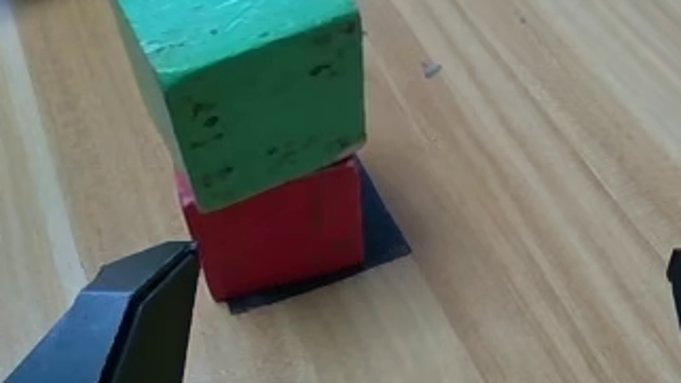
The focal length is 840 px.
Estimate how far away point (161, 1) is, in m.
0.16
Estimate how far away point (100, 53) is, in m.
0.27
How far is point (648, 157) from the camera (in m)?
0.23
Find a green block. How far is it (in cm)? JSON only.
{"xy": [242, 28], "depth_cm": 15.2}
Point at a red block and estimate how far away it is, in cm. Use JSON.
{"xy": [295, 233], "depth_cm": 19.9}
